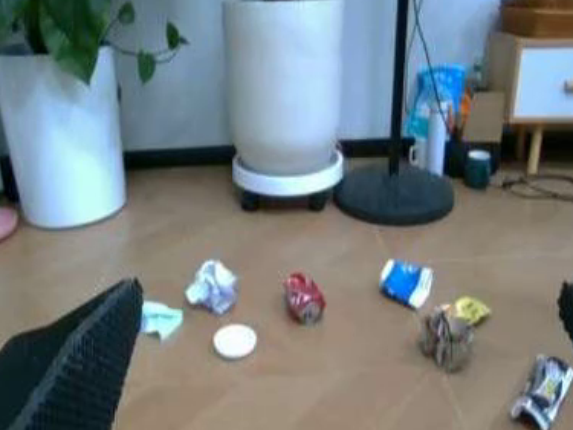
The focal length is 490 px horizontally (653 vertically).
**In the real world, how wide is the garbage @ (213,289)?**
I'd estimate 11.5cm.

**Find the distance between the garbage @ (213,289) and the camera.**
Depth: 116.7cm.

